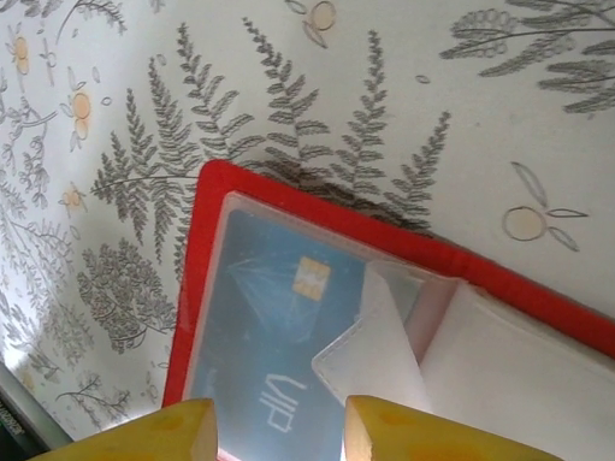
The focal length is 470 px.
Input: Give the sideways, vertical and forward/back distances from the fingertips to the blue credit card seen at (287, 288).
Output: Head 2 millimetres to the right, 4 millimetres up and 44 millimetres forward.
